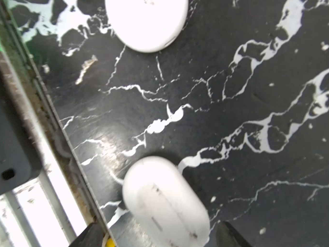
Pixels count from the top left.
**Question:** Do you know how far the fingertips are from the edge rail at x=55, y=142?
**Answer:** 9.4cm.

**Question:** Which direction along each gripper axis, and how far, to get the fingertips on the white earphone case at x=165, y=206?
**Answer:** Right 0.3cm / up 1.0cm / forward 0.8cm.

